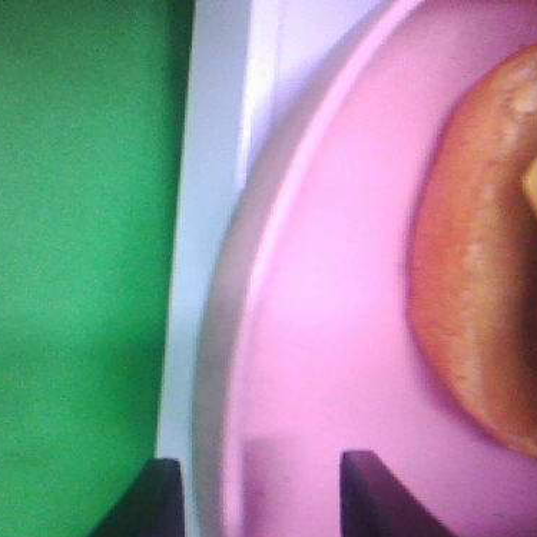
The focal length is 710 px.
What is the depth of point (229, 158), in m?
0.16
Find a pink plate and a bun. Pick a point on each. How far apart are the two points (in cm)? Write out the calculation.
Pink plate: at (314, 373), depth ≈ 18.1 cm
Bun: at (481, 264), depth ≈ 17.7 cm
Gap across the image ≈ 4.9 cm
Depth gap = 18.1 - 17.7 = 0.4 cm
Straight-line distance = √(gap across the image² + depth gap²) = √(4.9² + 0.4²) = 4.9 cm
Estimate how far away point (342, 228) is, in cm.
18.0
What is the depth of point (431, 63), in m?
0.18
